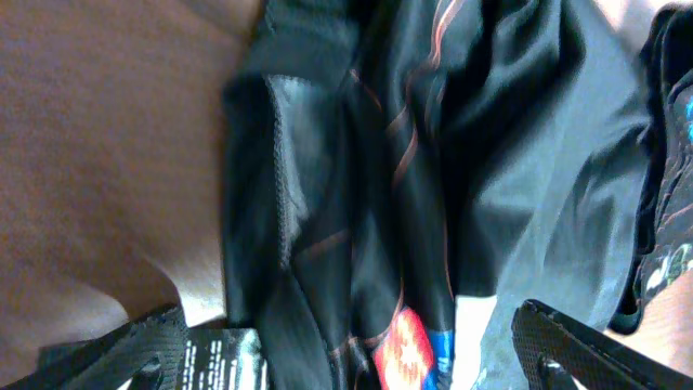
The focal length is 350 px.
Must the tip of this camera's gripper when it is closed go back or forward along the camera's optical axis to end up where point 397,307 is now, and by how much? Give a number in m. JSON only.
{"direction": "forward", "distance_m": 0.019}

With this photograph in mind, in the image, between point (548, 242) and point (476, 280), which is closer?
point (476, 280)

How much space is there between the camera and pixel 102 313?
0.09 meters

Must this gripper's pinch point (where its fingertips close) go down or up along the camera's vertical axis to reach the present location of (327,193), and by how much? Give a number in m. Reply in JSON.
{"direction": "up", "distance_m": 0.034}

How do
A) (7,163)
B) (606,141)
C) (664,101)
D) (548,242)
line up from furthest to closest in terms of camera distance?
(664,101) > (606,141) > (548,242) > (7,163)

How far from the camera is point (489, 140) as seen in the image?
11.7 cm

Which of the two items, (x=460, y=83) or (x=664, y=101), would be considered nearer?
(x=460, y=83)

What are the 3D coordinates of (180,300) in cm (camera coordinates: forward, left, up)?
(10.0, 4.8, -3.0)

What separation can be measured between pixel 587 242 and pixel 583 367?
0.438ft

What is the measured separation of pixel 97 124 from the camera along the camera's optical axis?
85 millimetres

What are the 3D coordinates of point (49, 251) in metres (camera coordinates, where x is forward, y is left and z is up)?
(0.083, 0.071, -0.013)

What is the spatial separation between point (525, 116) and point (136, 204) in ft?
0.40

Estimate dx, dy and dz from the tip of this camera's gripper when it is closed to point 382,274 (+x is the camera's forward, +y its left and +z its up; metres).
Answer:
(0.017, -0.012, 0.009)

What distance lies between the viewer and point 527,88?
123 mm

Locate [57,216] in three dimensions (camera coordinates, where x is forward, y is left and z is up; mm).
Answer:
(83, 69, -5)

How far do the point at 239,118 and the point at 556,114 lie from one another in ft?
0.35

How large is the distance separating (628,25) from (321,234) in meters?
0.24

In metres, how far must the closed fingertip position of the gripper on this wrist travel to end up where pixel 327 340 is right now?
0.02

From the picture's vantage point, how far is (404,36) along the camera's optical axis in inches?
4.20

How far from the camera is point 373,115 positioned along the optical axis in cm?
11.1

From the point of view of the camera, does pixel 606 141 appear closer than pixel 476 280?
No

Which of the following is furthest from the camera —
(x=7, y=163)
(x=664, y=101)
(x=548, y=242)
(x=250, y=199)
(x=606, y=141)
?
(x=664, y=101)

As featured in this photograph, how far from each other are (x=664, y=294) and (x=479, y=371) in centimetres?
33.3

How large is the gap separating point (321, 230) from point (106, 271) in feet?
0.19

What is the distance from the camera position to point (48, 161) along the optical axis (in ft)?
0.27

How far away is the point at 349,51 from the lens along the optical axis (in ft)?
0.38

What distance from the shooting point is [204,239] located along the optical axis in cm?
10.1
